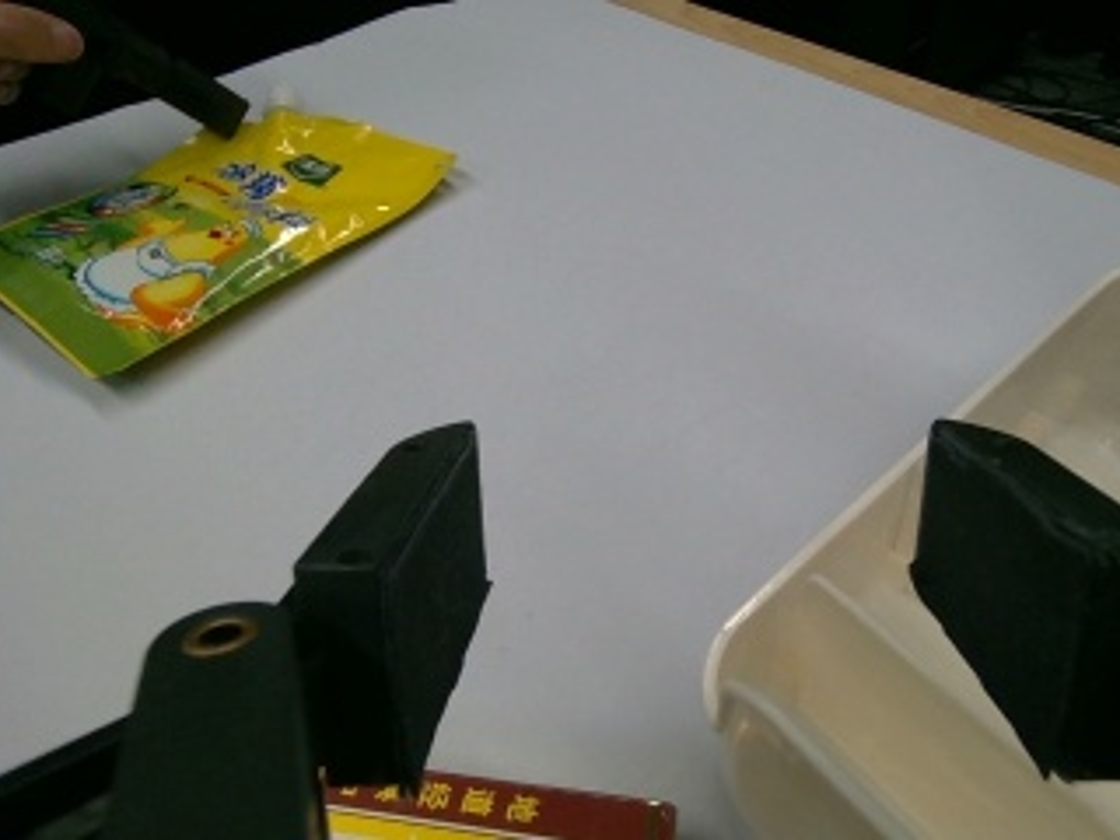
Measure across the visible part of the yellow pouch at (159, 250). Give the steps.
Real size ≈ 19.8 cm
Opposite edges: (23, 315), (400, 138)
Apparent size = sqrt((400 - 23)^2 + (315 - 138)^2) = 416 px
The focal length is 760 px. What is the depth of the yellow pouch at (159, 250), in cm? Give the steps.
Depth = focal length * real size / apparent size = 760 * 19.8 / 416 = 36.2 cm
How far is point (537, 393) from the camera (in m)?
0.299
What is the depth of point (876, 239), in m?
0.354
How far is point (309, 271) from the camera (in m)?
0.363
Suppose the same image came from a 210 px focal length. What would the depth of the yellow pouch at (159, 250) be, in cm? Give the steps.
Depth = focal length * real size / apparent size = 210 * 19.8 / 416 = 10.0 cm
